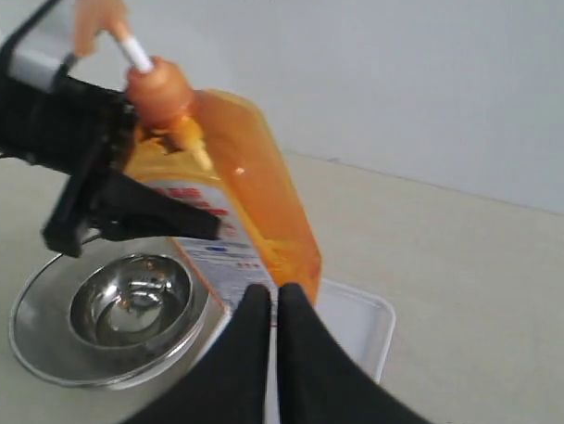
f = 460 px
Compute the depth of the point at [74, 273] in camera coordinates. Roughly 57.9 cm.
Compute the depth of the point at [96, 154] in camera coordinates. Roughly 29.2 cm.
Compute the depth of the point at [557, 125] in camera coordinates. Roughly 61.4 cm.
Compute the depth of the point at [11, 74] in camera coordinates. Roughly 28.0 cm.
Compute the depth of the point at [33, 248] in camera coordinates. Roughly 69.3 cm.
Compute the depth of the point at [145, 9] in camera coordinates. Roughly 78.6 cm.
